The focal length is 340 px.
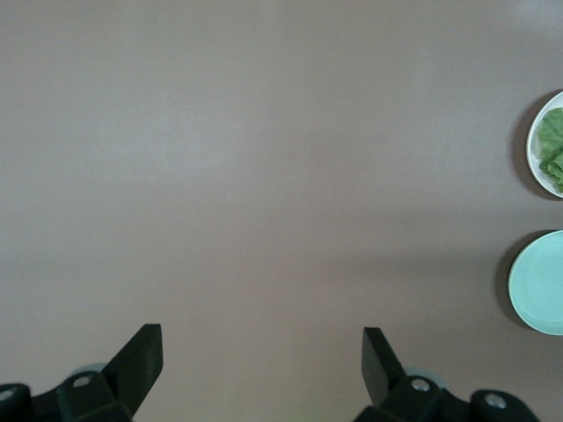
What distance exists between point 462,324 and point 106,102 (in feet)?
2.573

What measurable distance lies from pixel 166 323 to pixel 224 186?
29.1cm

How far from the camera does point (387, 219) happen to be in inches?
24.71

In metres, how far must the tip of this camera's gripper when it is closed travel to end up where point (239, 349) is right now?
0.546

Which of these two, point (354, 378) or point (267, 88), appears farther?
point (354, 378)

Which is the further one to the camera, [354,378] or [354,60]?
[354,378]

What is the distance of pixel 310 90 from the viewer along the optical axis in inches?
23.69

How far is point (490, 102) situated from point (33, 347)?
3.230 feet

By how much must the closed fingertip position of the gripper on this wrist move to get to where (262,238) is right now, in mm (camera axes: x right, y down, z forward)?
(-30, -18, 472)

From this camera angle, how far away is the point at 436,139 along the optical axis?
608 millimetres

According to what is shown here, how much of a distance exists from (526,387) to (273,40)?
81.5 cm

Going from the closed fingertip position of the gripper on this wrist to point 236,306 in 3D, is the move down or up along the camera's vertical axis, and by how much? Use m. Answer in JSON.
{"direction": "down", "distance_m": 0.114}

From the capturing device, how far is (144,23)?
0.594 metres

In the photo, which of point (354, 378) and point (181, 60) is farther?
point (354, 378)

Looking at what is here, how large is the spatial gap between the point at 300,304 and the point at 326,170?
259mm

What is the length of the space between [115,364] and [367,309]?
1.938ft

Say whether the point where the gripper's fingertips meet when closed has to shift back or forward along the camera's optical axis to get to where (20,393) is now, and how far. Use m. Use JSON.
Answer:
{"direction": "back", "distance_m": 0.067}

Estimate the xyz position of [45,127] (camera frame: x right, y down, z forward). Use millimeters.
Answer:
(-438, -159, 619)

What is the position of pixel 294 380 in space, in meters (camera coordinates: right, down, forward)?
(0.020, 0.328, 0.672)

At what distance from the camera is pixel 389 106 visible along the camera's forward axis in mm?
603

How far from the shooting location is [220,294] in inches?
25.68

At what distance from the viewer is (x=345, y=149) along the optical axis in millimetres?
613

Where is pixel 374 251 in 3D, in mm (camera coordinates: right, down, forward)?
(168, 67, 636)

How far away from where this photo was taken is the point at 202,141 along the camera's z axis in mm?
617

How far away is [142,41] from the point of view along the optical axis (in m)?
0.598
